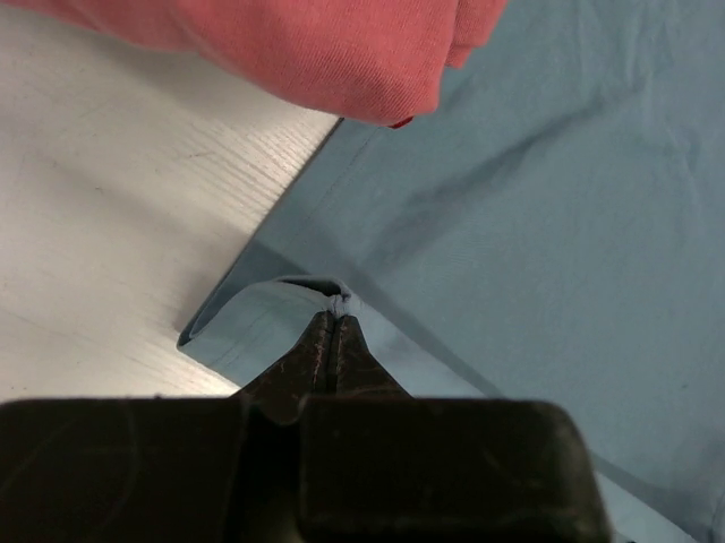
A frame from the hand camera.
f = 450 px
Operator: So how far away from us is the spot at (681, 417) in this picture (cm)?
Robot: 39.5 centimetres
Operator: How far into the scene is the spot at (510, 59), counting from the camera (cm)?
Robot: 24.5 centimetres
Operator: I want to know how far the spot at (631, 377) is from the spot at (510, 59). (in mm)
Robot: 267 millimetres
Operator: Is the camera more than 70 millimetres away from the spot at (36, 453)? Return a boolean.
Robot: false
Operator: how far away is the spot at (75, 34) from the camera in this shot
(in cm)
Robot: 17.6 centimetres
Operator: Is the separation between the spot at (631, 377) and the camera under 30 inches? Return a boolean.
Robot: true
